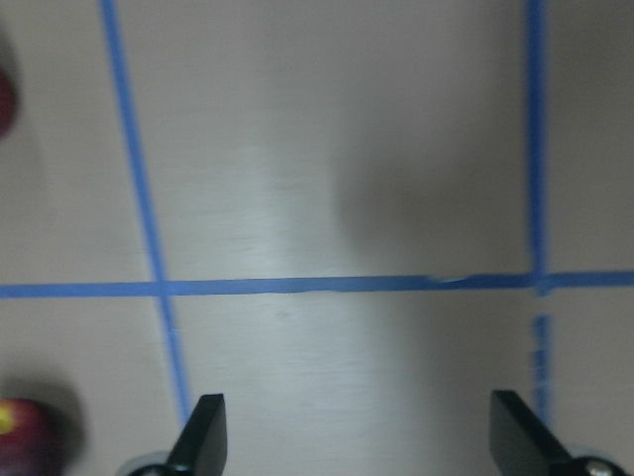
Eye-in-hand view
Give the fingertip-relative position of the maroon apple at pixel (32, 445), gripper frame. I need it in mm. Left: 218 mm, down: 106 mm and forward: 155 mm.
